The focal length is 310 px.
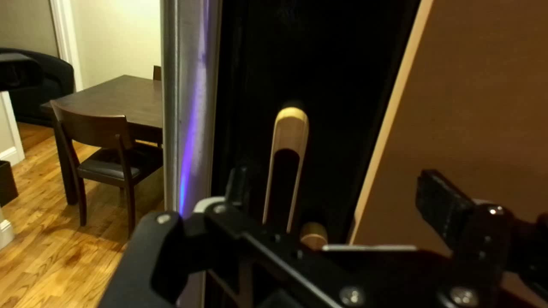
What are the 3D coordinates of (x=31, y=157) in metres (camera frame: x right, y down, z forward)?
(-2.182, 0.026, 2.804)

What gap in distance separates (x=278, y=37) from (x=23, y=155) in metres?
3.360

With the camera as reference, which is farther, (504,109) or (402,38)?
(402,38)

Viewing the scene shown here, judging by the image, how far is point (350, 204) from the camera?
11.25 inches

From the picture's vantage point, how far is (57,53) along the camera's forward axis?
3325 mm

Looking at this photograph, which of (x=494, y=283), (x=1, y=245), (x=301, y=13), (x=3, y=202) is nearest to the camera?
(x=494, y=283)

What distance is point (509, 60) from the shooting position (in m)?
0.187

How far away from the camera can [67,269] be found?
5.835ft

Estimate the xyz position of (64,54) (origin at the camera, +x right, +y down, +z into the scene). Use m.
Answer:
(-2.216, -1.051, 3.291)

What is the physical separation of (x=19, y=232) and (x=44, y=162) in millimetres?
971

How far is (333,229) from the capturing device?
29.8 cm

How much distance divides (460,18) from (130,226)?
2220 millimetres

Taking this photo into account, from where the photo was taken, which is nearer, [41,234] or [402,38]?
[402,38]

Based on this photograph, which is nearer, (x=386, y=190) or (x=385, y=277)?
(x=385, y=277)

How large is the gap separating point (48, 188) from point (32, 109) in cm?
144.9

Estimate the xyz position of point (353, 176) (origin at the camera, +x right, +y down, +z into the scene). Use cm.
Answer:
(6.8, 1.9, 27.4)

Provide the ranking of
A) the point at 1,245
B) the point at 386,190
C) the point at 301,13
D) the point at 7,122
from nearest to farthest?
the point at 301,13
the point at 386,190
the point at 1,245
the point at 7,122

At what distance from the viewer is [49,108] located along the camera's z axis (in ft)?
6.244

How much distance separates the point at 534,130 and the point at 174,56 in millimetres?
249

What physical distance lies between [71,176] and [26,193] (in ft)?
1.610

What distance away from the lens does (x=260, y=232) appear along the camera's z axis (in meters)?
0.094

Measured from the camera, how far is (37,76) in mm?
308

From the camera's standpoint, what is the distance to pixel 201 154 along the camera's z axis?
0.261 m
